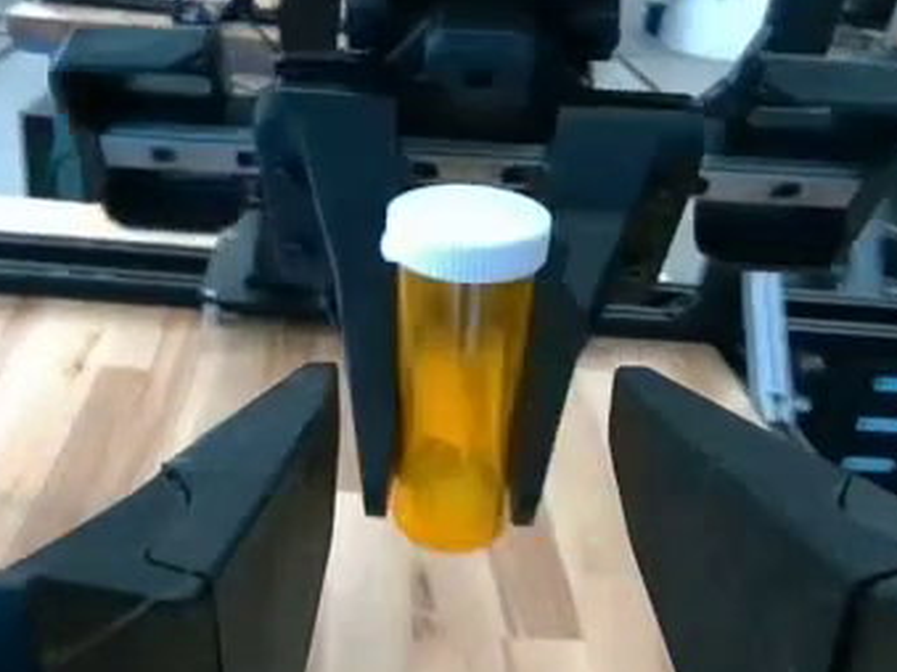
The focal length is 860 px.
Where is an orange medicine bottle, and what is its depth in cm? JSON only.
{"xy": [464, 247], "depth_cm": 12.5}
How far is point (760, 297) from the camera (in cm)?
67.2
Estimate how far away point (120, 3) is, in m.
1.72
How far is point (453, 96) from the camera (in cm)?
18.9
